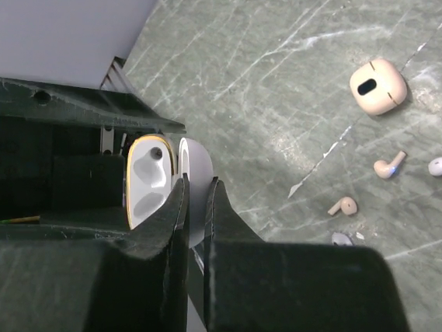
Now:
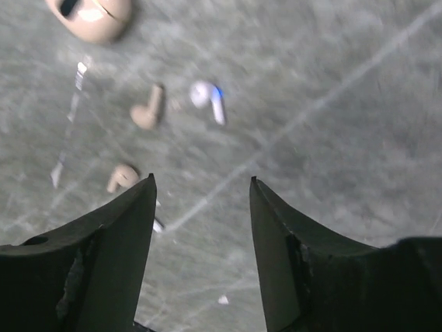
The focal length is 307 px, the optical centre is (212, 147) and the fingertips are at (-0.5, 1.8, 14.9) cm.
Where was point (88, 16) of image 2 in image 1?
[376, 96]
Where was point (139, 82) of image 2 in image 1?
[387, 146]
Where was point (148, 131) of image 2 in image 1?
[381, 180]
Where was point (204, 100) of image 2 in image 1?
[440, 171]
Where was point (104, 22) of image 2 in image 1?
[385, 102]
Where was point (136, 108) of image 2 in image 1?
[379, 162]
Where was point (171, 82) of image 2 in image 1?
[415, 152]
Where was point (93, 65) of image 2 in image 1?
[359, 127]
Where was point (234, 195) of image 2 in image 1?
[437, 258]
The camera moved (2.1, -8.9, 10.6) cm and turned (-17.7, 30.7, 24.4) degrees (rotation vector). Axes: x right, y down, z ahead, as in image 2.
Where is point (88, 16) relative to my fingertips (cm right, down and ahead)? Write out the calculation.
In image 1: (376, 96)
Lens distortion: small
Corrected for the turn = (376, 96) rotated by (17.7, -30.7, -24.4) degrees = (154, -30)
Disparity in x = 154 - 88 = 66 px
Pixels from centre = 154 - 212 = -58 px
Depth = (focal length * move right - pixels from centre * move ahead) / disparity = (307 * 2.1 - (-58) * 10.6) / 66 = (644.7 - (-614.8)) / 66 = 1259.5 / 66 = 19.1 cm
Right of the camera = (x - centre x) * depth / focal length = (88 - 212) * 19.1 / 307 = -7.7 cm
Down from the camera = (y - centre y) * depth / focal length = (16 - 147) * 19.1 / 307 = -8.2 cm
Offset = (right, down, depth) - fingertips = (-7.7, -8.2, 19.1) - (-0.5, 1.8, 14.9) = (-7.2, -10.0, 4.2) cm
Between the fingers? no
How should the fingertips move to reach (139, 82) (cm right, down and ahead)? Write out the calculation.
In image 1: (387, 146)
Lens distortion: small
Corrected for the turn = (387, 146) rotated by (17.7, -30.7, -24.4) degrees = (181, 19)
Disparity in y = 19 - 82 = -63 px
Pixels from centre = 19 - 147 = -128 px
Depth = (focal length * move down - pixels from centre * move ahead) / disparity = (307 * (-8.9) - (-128) * 10.6) / (-63) = (-2732.3 - (-1356.8)) / (-63) = -1375.5 / (-63) = 21.8 cm
Right of the camera = (x - centre x) * depth / focal length = (139 - 212) * 21.8 / 307 = -5.2 cm
Down from the camera = (y - centre y) * depth / focal length = (82 - 147) * 21.8 / 307 = -4.6 cm
Offset = (right, down, depth) - fingertips = (-5.2, -4.6, 21.8) - (-0.5, 1.8, 14.9) = (-4.7, -6.4, 6.9) cm
Between the fingers? no
